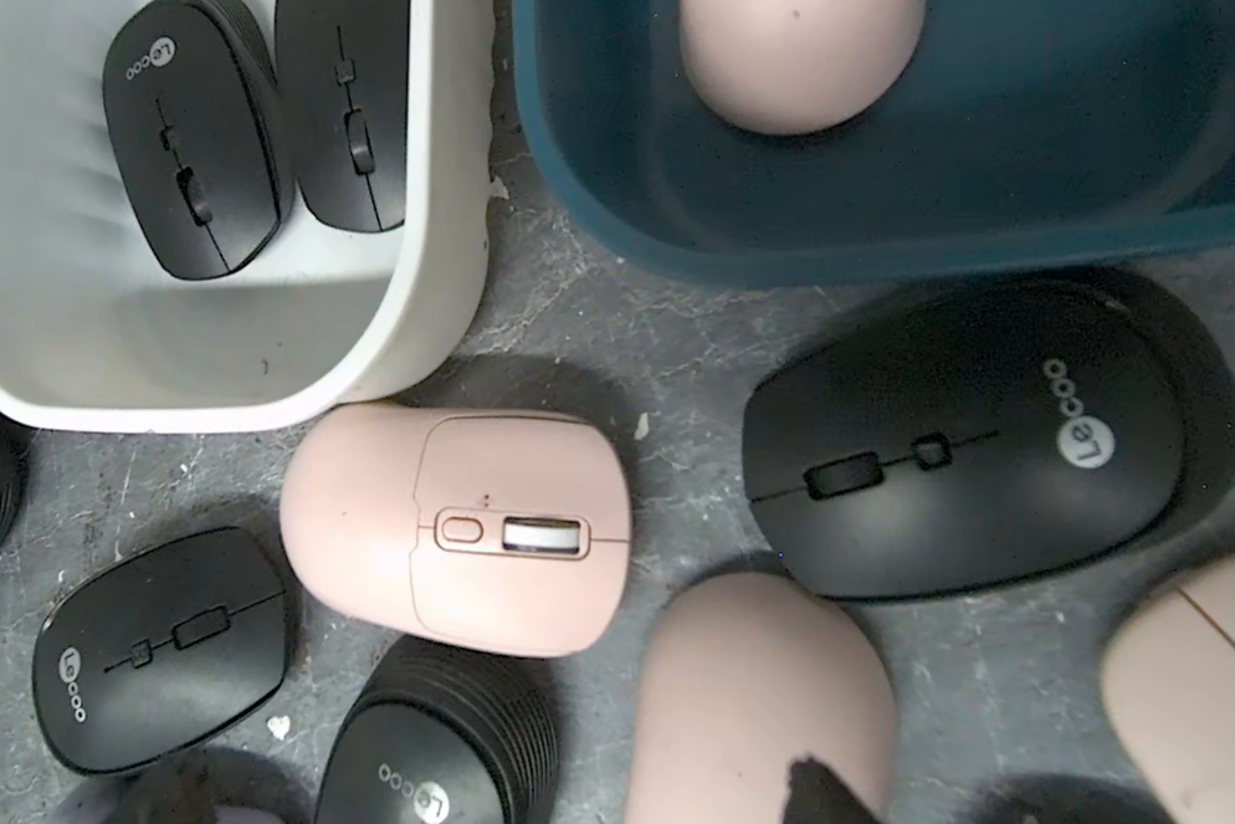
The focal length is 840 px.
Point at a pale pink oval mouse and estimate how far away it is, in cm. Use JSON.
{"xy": [451, 513], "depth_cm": 21.0}
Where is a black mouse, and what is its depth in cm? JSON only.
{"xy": [435, 798], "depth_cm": 20.7}
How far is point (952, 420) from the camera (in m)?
0.176
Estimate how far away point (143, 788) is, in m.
0.086
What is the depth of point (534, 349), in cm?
24.5
